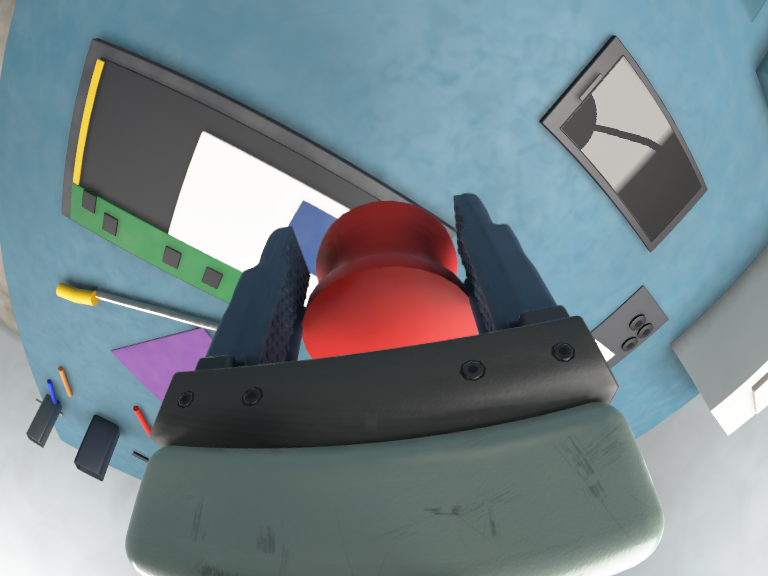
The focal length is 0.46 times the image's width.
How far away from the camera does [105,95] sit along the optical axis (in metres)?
0.26

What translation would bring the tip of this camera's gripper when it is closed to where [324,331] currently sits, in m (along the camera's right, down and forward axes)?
(-0.020, 0.039, -0.018)

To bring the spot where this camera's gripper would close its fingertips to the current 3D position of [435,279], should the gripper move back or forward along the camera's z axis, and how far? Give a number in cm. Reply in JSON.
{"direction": "back", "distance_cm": 3.2}

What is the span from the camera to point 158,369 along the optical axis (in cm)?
55.5

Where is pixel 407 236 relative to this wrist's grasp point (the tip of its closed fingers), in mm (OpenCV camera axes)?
(13, 0, -5)

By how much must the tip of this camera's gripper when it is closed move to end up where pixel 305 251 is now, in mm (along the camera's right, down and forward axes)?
(-86, -19, 238)

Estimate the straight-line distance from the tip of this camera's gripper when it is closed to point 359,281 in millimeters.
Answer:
38

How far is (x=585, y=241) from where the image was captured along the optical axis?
413mm

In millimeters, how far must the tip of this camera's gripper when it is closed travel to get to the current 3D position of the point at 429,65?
237

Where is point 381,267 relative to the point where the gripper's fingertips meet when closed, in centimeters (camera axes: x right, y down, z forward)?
(0.2, 1.5, -3.6)

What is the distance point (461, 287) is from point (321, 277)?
7.1 centimetres

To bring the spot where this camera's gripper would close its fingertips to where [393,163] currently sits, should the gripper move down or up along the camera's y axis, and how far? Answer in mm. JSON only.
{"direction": "up", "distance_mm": 107}

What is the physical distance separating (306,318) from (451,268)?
73mm

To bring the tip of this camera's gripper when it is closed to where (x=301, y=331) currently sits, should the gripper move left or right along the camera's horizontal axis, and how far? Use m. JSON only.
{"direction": "left", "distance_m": 0.028}

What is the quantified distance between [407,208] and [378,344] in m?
0.06

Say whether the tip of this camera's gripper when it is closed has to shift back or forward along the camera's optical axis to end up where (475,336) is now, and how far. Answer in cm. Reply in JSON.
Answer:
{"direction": "back", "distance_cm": 8.5}

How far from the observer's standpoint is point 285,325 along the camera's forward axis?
0.402 ft

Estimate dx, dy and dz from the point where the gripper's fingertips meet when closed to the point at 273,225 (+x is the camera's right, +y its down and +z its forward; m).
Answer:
(-0.118, -0.047, 0.218)

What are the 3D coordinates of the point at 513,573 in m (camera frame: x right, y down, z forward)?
(0.017, 0.037, 0.033)

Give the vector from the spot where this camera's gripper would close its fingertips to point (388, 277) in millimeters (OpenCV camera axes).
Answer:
(5, 19, -33)
